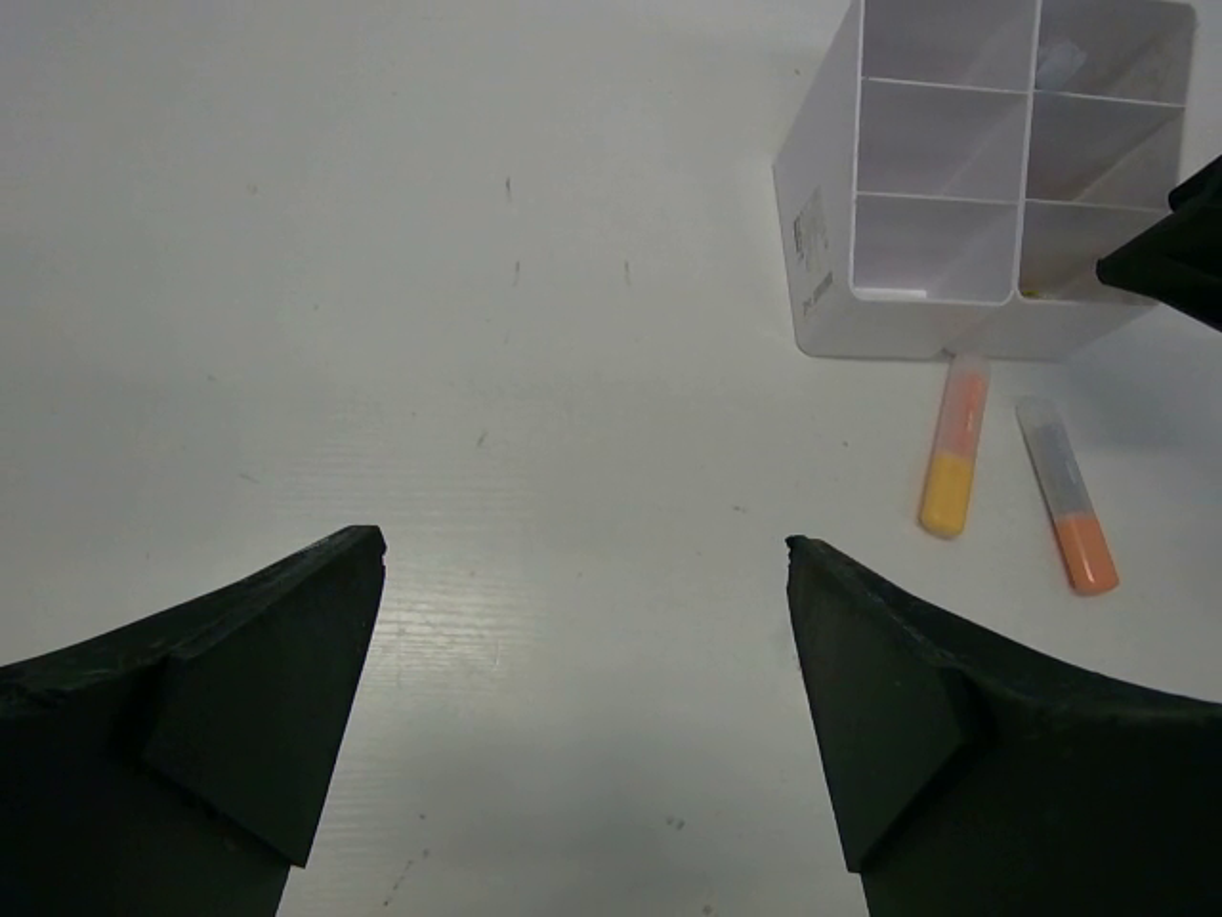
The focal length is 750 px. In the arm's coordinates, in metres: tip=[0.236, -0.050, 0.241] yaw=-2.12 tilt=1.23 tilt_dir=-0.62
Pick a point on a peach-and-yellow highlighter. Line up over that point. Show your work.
Peach-and-yellow highlighter: at (951, 463)
Spot straight below the gripper: (512, 654)
Offset right in the image ≈ 0.239 m
Offset up in the image ≈ 0.108 m
Image right, in the arm's axes = (cos(yaw), sin(yaw)) = (cos(-2.12), sin(-2.12)) = (-0.522, -0.853)
Image up, in the arm's axes = (-sin(yaw), cos(yaw)) = (0.853, -0.522)
Move = offset right × image right + offset up × image up = 0.239 × (-0.522, -0.853) + 0.108 × (0.853, -0.522) = (-0.033, -0.260) m
Target = tip + move = (0.236, -0.050) + (-0.033, -0.260) = (0.203, -0.310) m
Distance to move = √((-0.033)² + (-0.260)²) = 0.262 m
Lined up already (within 0.02 m)? 0.262 ≥ 0.02, so no
